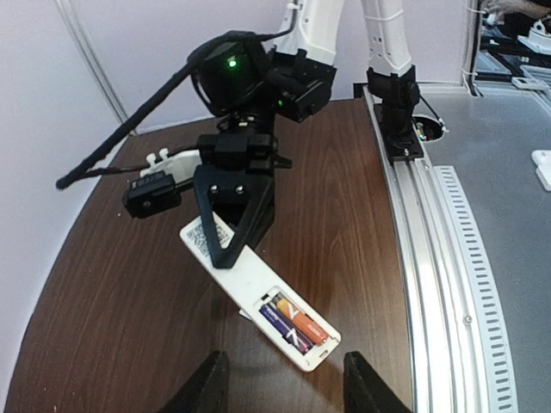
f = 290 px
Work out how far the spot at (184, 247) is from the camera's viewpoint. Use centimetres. 46.5 centimetres
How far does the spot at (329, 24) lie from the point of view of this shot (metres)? 0.274 metres
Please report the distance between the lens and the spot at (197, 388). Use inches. 2.6 inches
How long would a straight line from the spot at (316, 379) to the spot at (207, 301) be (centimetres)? 18.6 centimetres
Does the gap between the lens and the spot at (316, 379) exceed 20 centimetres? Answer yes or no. Yes
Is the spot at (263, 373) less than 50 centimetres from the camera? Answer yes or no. Yes
